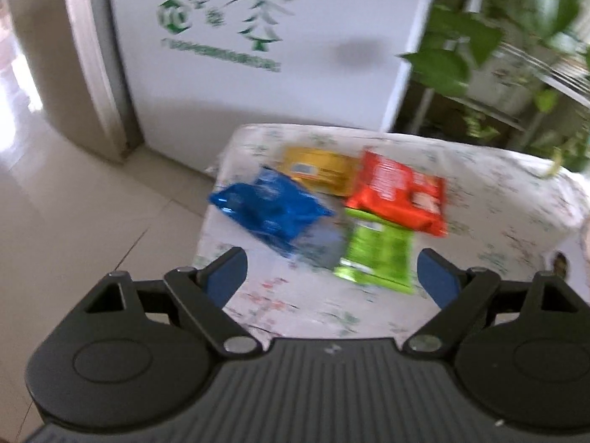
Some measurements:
**Suppose the dark-blue packet at x=274, y=207 gets towed away from the red packet at x=405, y=196. Which side of the dark-blue packet at x=274, y=207 is at the front, right or left?**
left

**Sliding the dark-blue packet at x=274, y=207 toward the red packet at x=405, y=196? Push it left or right, as the camera sees it?**
right

